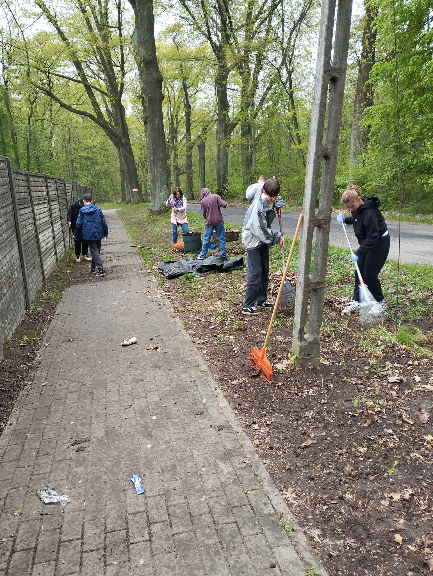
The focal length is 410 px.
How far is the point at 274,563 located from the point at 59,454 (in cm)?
187

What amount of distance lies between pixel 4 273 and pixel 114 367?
2211 mm

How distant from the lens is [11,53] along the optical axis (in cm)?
2266

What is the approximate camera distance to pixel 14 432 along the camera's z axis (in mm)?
3578

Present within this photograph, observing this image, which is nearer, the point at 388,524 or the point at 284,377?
the point at 388,524

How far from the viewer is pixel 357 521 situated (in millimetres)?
2584

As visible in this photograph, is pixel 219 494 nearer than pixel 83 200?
Yes

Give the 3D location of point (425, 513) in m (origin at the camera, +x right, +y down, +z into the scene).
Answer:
(1.33, 1.43, 2.60)

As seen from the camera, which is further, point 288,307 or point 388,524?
point 288,307

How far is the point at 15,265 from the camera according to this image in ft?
20.7

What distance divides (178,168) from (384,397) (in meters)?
48.5

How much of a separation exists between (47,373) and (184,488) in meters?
2.56

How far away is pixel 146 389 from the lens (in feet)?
14.0

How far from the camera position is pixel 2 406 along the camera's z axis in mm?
4051

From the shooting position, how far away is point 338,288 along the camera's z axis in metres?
6.88

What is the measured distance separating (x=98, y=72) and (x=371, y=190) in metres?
22.1

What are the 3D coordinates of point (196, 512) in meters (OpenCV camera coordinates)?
(-0.13, 1.45, 2.65)

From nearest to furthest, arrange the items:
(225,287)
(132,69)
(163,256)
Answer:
(225,287)
(163,256)
(132,69)

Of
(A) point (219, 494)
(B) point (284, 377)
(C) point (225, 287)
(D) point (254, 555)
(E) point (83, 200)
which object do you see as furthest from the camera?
(E) point (83, 200)

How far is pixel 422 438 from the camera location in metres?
3.25

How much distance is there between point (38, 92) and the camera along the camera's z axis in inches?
976

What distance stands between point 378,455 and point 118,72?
28568 mm

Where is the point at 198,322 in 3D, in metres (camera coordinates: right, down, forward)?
(-0.28, 0.54, 6.45)
